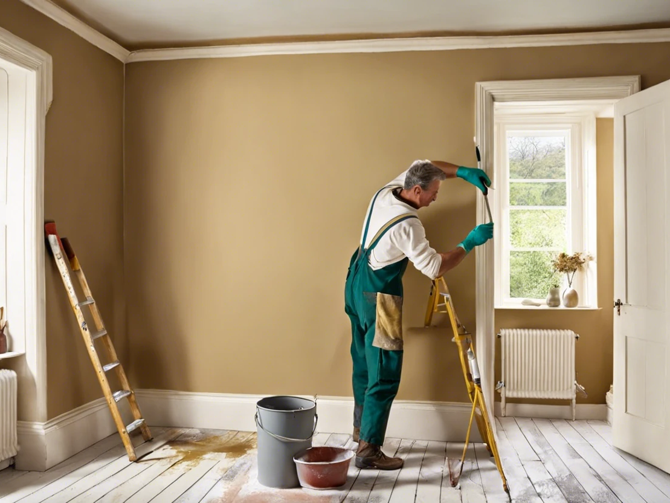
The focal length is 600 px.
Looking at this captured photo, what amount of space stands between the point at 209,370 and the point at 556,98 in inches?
124

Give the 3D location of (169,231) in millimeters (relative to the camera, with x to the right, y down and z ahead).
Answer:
(-1249, -148, 4537)

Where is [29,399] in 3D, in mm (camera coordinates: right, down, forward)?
(-1818, 884, 3590)

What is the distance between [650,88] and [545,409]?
2.59 meters

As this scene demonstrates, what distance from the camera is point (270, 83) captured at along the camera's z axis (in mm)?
4406

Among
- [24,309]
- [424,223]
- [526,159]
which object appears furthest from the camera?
[526,159]

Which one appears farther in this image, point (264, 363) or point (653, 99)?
point (264, 363)

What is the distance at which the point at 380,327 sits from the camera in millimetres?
3590

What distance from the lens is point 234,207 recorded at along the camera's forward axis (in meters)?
4.45

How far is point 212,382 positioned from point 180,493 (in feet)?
4.30

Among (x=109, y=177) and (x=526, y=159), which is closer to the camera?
(x=109, y=177)

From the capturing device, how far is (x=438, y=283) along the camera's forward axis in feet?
12.6

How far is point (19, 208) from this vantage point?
3.57 m

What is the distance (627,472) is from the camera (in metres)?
3.58

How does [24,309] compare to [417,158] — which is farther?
[417,158]

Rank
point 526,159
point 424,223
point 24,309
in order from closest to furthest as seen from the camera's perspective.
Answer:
point 24,309 < point 424,223 < point 526,159

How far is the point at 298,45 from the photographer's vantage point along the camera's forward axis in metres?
4.34

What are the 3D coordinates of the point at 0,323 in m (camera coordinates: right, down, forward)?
(-2.00, 0.43, 3.61)

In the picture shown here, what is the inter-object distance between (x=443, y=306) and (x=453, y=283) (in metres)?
0.19

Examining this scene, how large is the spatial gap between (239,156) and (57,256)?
1454 mm

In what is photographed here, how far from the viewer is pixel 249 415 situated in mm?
4396

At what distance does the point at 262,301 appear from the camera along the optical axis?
4.42 m

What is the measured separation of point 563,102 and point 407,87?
3.64 feet
